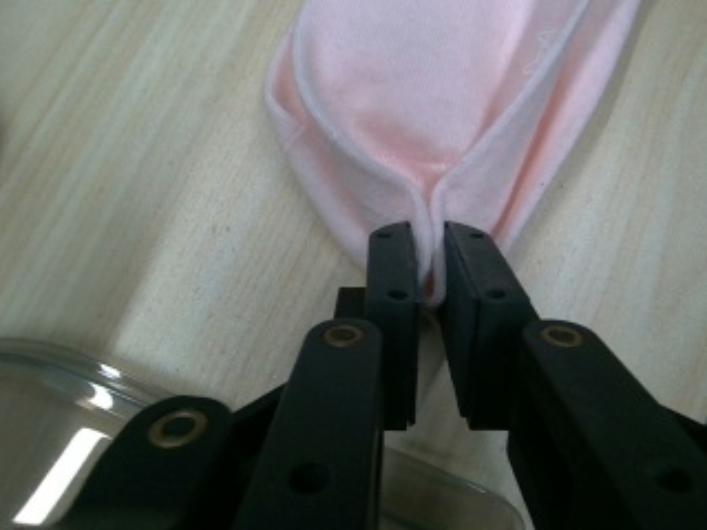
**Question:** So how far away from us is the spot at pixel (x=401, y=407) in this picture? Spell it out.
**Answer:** seventy-seven millimetres

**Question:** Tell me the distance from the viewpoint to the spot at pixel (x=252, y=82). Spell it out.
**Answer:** one hundred twenty-three millimetres

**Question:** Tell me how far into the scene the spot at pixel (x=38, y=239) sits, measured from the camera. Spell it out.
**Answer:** one hundred twenty-one millimetres

